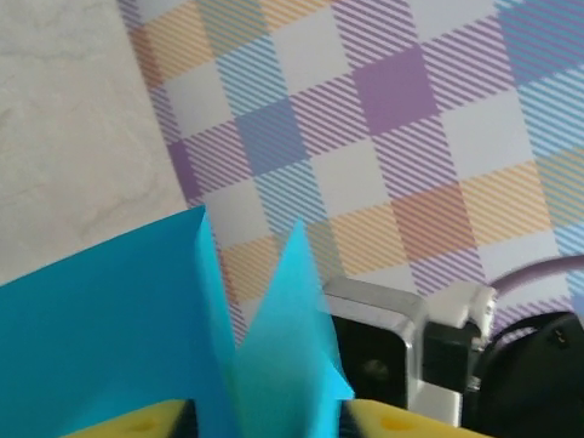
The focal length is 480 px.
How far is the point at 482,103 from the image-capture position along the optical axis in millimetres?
598

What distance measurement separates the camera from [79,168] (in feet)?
1.539

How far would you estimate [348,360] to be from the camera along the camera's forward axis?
0.172 m

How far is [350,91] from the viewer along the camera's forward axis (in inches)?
25.02

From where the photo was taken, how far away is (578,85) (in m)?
0.570

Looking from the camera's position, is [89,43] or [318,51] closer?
[89,43]

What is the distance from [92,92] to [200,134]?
0.658 feet

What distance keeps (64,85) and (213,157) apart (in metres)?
0.254

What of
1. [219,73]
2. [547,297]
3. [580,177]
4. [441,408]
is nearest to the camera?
[441,408]

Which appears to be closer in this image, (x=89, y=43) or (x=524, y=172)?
(x=89, y=43)

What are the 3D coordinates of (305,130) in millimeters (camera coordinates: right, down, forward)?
(18, -120, 660)

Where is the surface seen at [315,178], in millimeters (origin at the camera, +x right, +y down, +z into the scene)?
(32, -55, 668)

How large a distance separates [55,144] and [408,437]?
460 millimetres

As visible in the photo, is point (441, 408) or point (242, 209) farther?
point (242, 209)

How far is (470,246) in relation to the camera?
631mm

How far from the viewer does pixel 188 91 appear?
69.4cm

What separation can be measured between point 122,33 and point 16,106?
0.790ft

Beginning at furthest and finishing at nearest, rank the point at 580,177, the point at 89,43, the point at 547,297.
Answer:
1. the point at 547,297
2. the point at 580,177
3. the point at 89,43

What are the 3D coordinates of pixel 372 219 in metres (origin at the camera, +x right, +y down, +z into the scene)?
(0.109, 0.001, 0.657)

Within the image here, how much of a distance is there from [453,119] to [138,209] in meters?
0.400

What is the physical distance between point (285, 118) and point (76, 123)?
28.2 cm

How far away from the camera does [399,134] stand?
63.0 centimetres

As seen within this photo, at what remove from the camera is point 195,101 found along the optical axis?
0.694 m
